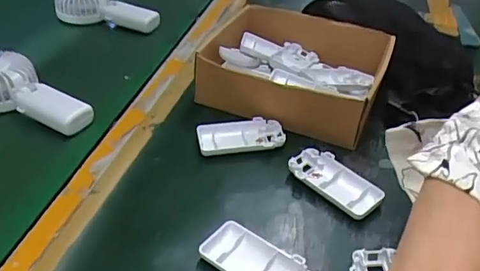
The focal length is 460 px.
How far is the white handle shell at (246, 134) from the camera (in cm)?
51.3
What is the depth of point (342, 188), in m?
0.45
